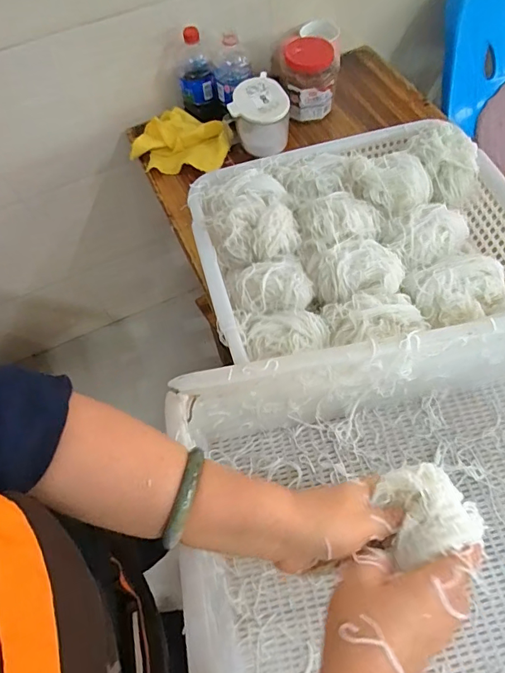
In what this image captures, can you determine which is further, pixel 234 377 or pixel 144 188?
pixel 144 188

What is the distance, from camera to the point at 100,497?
0.31 meters

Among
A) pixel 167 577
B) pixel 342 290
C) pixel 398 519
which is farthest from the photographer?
pixel 167 577

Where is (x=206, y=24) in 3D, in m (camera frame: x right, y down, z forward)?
(-0.086, -0.583, 0.766)

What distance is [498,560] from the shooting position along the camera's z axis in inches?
20.42

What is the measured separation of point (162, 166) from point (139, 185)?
0.741ft

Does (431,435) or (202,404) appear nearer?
(202,404)

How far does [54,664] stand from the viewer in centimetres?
20.1

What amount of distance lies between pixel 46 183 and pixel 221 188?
20.31 inches

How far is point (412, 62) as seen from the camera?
98.1cm

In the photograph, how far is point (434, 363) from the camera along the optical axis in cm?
48.3

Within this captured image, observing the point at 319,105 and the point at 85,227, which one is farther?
the point at 85,227

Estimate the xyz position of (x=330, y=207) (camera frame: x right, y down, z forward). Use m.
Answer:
(0.106, -0.176, 0.583)

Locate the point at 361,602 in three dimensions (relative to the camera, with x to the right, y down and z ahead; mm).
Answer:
(72, 176, 310)

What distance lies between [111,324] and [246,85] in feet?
3.17

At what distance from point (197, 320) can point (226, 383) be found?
3.456 ft

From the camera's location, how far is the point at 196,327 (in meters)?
1.47

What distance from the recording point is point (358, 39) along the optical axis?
1.11 metres

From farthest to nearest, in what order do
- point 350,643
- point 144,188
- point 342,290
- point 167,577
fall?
point 167,577 > point 144,188 > point 342,290 > point 350,643

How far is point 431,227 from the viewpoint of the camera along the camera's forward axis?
57.4 cm

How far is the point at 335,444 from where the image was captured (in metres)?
0.58

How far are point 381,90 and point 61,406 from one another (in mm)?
868

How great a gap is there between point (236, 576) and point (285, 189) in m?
0.51
